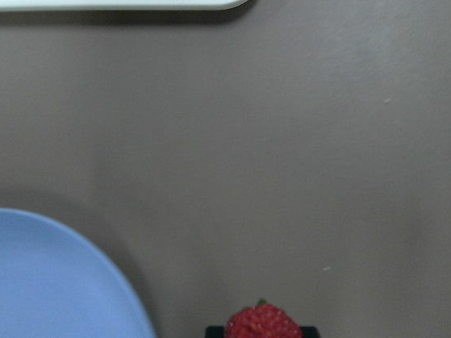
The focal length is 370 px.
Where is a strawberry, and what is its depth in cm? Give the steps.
Location: (262, 324)
Edge pixels: (228, 320), (293, 320)
Apparent size = 293 - 228 = 65 px
Actual size ≈ 2.5 cm
Distance = focal length * actual size / apparent size = 370 * 2.5 / 65 = 14.2 cm
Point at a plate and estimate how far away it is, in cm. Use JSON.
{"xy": [43, 274], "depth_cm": 24.5}
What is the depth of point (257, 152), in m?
0.248
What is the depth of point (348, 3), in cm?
25.9
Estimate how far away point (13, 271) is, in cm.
24.8
